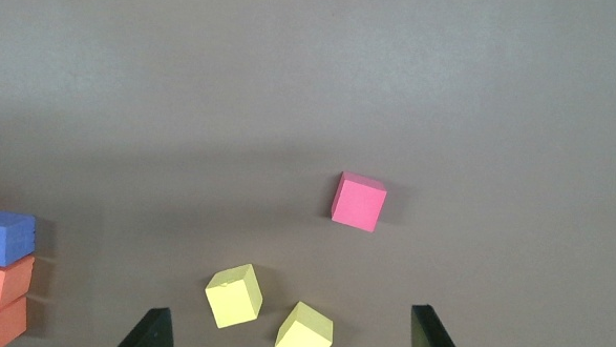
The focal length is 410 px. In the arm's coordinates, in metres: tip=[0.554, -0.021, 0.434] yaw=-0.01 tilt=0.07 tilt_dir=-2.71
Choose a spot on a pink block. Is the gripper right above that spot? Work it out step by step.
Pink block: at (360, 195)
Where the gripper would land: (327, 162)
Gap right in the picture ≈ 0.045 m
Gap up in the picture ≈ -0.037 m
Picture right, in the arm's axes = (cos(yaw), sin(yaw)) = (cos(-0.01), sin(-0.01)) = (1.000, -0.010)
Picture up, in the arm's axes = (-sin(yaw), cos(yaw)) = (0.010, 1.000)
Move = gap right × picture right + gap up × picture up = 0.045 × (1.000, -0.010) + (-0.037) × (0.010, 1.000) = (0.045, -0.037) m
New position = tip + move = (0.554, -0.021) + (0.045, -0.037) = (0.599, -0.058) m
Distance to move = √(0.045² + (-0.037)²) = 0.058 m
Lined up (within 0.02 m)? 0.058 ≥ 0.02, so no
